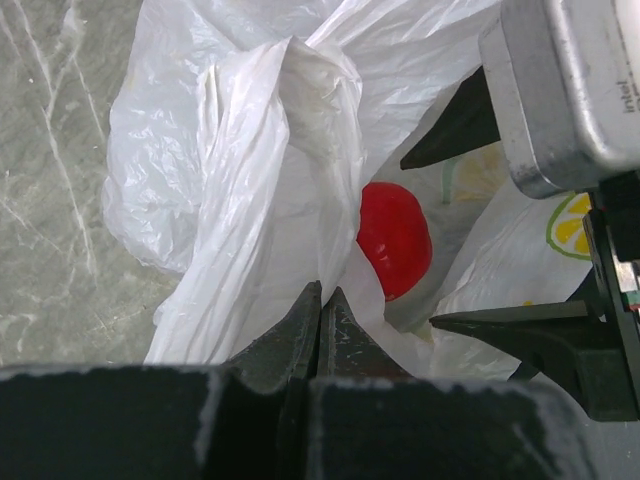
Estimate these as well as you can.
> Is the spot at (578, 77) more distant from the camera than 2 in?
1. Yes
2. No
1
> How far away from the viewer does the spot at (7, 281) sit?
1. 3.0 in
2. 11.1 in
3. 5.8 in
2
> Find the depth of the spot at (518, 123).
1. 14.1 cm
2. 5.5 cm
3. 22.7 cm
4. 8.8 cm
4
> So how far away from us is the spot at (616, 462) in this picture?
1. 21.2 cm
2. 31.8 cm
2
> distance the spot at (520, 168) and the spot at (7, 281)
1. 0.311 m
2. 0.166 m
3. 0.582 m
1
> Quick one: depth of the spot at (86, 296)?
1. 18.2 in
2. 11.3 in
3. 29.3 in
2
